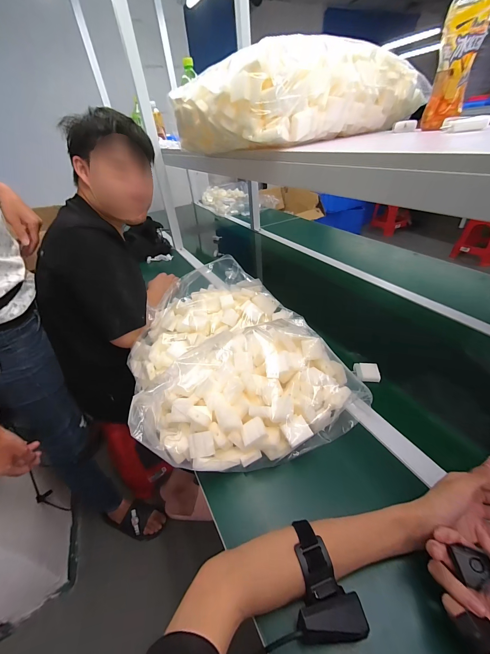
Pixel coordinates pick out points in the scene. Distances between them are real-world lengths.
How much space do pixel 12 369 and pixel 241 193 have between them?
6.311ft

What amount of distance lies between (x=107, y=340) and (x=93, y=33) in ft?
5.70

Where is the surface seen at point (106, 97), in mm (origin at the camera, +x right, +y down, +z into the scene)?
(-805, -1330, 1546)

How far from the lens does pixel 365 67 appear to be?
513 mm

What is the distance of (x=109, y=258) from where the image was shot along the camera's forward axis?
645 millimetres

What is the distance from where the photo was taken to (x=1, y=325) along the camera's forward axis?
60.4 cm

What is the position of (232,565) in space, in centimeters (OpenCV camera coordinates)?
(-1.4, 26.9, 30.0)

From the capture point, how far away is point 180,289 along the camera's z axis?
752mm

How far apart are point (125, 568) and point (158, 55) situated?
2.62m

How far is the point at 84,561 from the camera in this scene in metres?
0.94

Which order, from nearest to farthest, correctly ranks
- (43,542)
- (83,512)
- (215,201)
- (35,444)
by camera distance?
1. (35,444)
2. (43,542)
3. (83,512)
4. (215,201)

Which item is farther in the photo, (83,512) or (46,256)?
(83,512)

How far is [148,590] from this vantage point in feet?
3.12

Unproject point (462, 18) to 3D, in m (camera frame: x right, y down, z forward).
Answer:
(0.360, -0.511, 0.441)

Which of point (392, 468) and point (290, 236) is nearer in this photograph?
point (392, 468)

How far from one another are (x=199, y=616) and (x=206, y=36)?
9.296 ft

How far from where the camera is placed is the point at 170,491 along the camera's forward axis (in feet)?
3.31

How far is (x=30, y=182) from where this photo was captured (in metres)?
1.55

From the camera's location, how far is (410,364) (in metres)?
1.12

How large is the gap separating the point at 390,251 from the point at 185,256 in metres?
0.91

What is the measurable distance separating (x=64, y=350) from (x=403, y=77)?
104.7 cm

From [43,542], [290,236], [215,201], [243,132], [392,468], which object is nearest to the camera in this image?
[392,468]

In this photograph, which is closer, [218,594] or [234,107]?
[218,594]
